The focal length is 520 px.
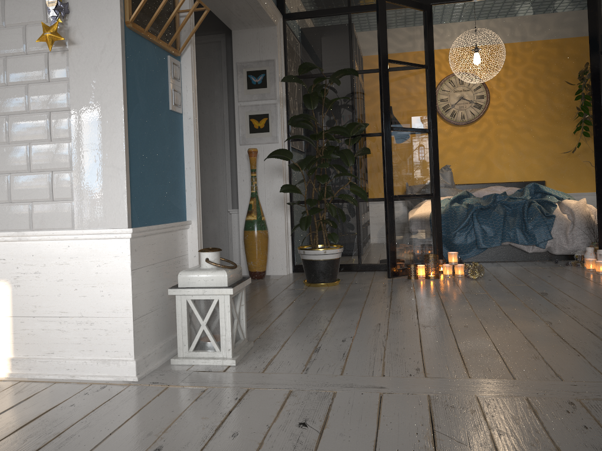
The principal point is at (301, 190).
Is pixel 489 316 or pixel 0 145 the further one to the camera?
pixel 489 316

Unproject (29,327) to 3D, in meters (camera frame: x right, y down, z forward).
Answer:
(-1.11, 0.57, 2.13)

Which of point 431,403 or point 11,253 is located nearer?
point 431,403

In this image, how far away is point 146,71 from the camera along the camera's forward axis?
2241 millimetres

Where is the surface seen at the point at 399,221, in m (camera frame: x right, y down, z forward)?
(0.80, 0.25, 4.24)

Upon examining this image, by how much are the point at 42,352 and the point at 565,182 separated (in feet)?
21.5

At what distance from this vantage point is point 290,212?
4.74m

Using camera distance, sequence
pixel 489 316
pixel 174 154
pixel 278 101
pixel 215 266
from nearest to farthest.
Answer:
pixel 215 266
pixel 174 154
pixel 489 316
pixel 278 101

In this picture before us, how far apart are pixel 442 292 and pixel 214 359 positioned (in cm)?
191

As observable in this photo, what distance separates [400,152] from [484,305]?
5.13 ft

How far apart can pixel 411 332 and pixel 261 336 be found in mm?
745

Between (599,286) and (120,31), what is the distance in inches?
132

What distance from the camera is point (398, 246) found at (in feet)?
13.8

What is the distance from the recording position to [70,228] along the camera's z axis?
2.07 metres

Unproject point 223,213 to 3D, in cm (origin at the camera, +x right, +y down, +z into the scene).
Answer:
(-77, 23, 511)

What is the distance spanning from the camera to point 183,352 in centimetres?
222

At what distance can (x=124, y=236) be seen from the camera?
6.68 ft

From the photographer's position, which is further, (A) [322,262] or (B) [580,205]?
(B) [580,205]

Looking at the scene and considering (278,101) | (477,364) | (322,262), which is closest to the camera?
(477,364)

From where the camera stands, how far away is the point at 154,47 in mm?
2333

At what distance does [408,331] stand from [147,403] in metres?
1.33

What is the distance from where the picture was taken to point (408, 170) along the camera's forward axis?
14.2 feet

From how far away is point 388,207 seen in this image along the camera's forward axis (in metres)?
4.16
